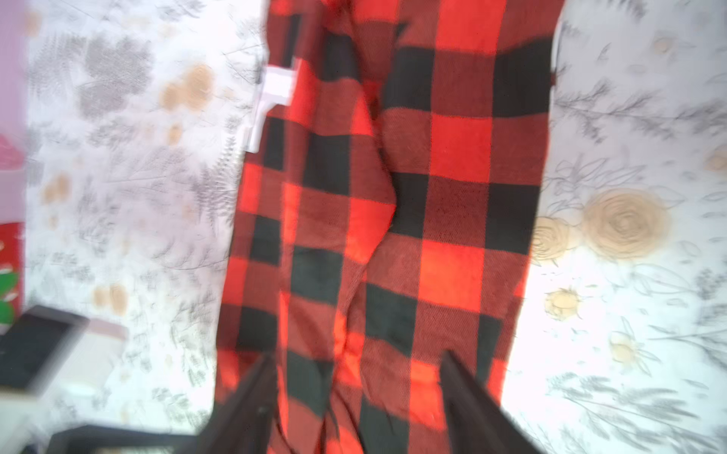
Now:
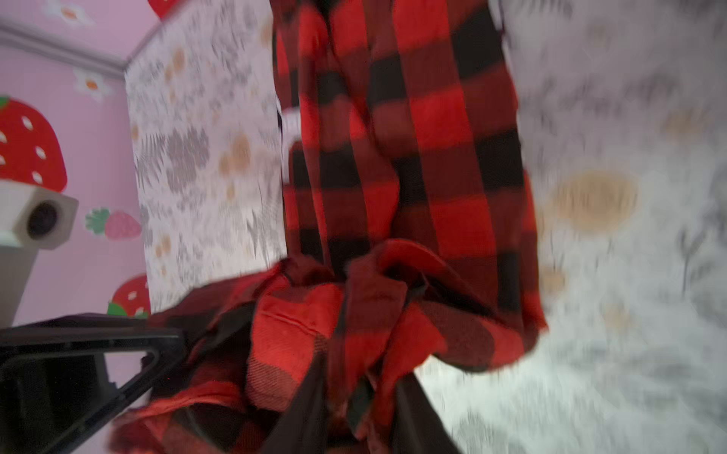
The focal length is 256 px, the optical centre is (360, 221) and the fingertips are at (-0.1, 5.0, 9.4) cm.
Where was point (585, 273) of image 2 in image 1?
[602, 298]
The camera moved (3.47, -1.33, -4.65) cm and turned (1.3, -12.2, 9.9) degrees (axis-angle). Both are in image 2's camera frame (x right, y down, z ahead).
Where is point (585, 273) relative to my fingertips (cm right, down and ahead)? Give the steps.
Same point in image 1: (602, 298)
Lens distortion: small
Without the rotation = (602, 298) rotated by (-1.3, 12.2, -9.9) degrees = (751, 267)
Shift in x = 751 − 585 = 166 px
Pixels from centre = 751 − 360 = 391 px
Depth = (focal length × move right − pixels from centre × move ahead) ÷ shift = (256 × 3.47 − 391 × (-4.65)) ÷ 166 = (888.32 − (-1818.15)) ÷ 166 = 2706.47 ÷ 166 = 16.3 cm
Right of the camera ≈ 14.4 cm
Down from the camera ≈ 3.1 cm
From the fingertips = (right, down, depth) − fingertips = (14.4, 3.1, 16.3) − (-0.1, 5.0, 9.4) = (14.5, -1.9, 6.9) cm
Between the fingers? no
